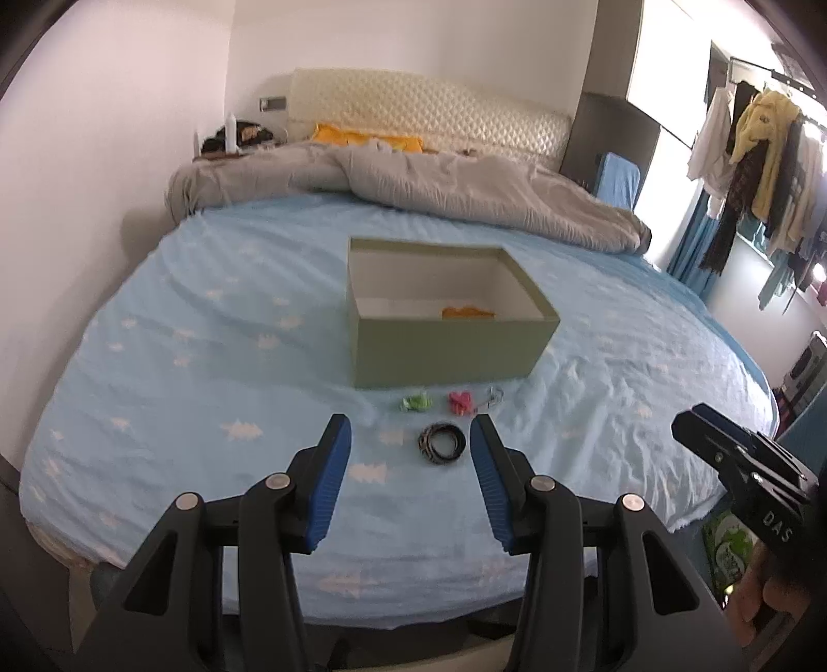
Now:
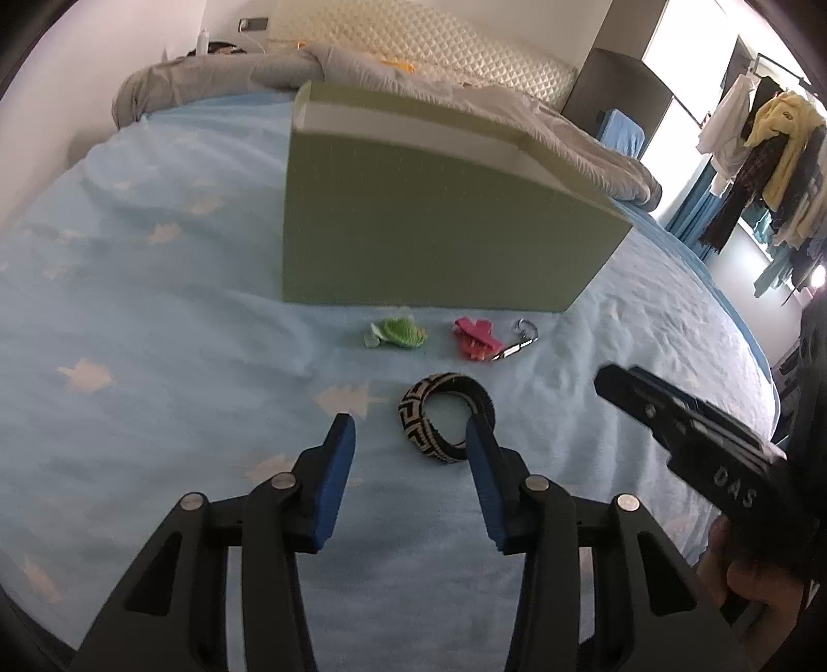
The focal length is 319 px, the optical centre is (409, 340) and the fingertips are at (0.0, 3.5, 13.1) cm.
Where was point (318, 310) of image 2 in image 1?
[374, 392]
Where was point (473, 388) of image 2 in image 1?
[456, 429]
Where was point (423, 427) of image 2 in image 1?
[429, 449]
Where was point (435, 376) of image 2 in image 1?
[435, 424]
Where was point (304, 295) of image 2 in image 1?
[366, 386]
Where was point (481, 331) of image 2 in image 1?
[464, 398]
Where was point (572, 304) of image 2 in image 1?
[532, 371]
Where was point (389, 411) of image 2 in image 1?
[413, 442]
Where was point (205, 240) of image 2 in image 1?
[298, 349]
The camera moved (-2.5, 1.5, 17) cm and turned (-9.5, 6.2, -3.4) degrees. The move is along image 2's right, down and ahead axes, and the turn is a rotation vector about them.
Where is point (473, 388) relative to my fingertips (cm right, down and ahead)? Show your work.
In image 1: (456, 429)
Lens distortion: small
Without the rotation = (456, 429) rotated by (9.5, -6.2, 3.4) degrees = (417, 375)
Shift in x = 417 - 473 = -56 px
Pixels from centre = 417 - 409 = 8 px
Depth = (focal length * move right - pixels from centre * move ahead) / shift = (319 * (-2.5) - 8 * 17) / (-56) = (-797.5 - 136) / (-56) = -933.5 / (-56) = 16.7 cm
Right of the camera ≈ 3.5 cm
Down from the camera ≈ 2.6 cm
Offset = (right, down, depth) - fingertips = (3.5, 2.6, 16.7) - (0.0, 3.5, 13.1) = (3.5, -0.9, 3.6) cm
If I closed now, would that point be between the fingertips? no
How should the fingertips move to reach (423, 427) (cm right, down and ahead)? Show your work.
In image 1: (429, 449)
Lens distortion: too large to triangulate
Estimated depth ≈ 14.1 cm
Right of the camera = (x - centre x) * depth / focal length = (423 - 409) * 14.1 / 319 = 0.6 cm
Down from the camera = (y - centre y) * depth / focal length = (427 - 340) * 14.1 / 319 = 3.8 cm
Offset = (right, down, depth) - fingertips = (0.6, 3.8, 14.1) - (0.0, 3.5, 13.1) = (0.6, 0.3, 1.0) cm
If I closed now, would that point be between the fingertips? maybe
